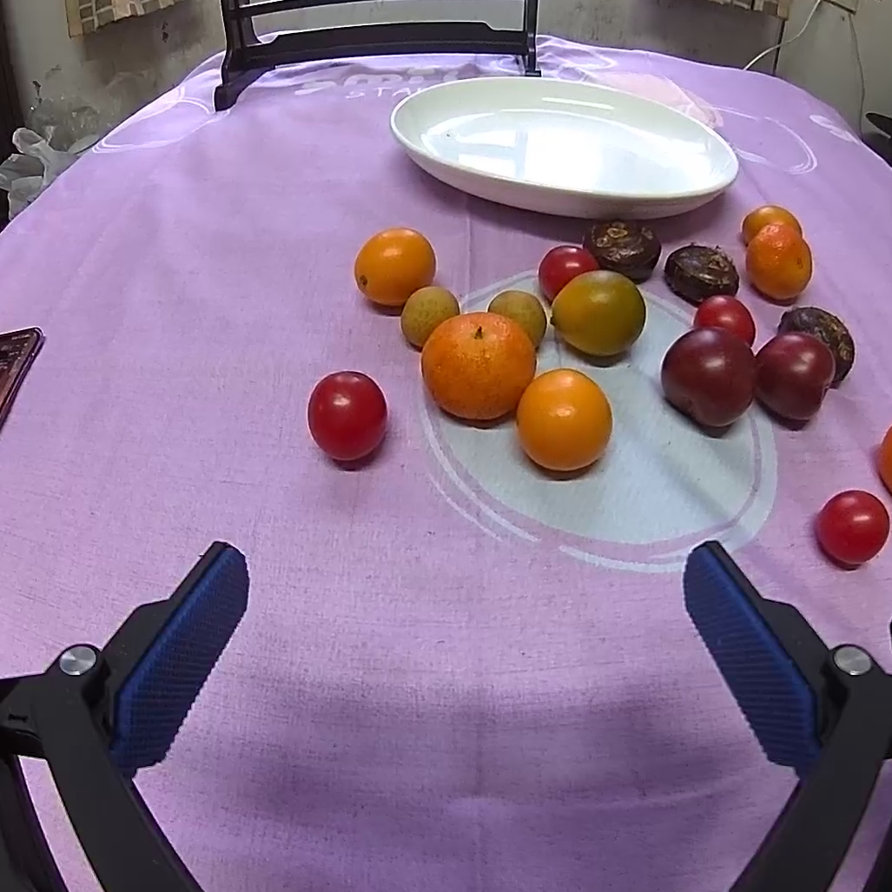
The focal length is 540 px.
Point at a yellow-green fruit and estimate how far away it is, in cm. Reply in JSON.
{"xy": [600, 307], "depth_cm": 21.9}
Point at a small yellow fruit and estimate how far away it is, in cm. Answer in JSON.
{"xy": [431, 304], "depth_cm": 23.0}
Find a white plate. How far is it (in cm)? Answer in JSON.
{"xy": [557, 147], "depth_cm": 37.5}
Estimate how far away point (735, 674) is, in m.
0.082
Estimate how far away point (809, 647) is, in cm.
6.7
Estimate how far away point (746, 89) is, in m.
0.525
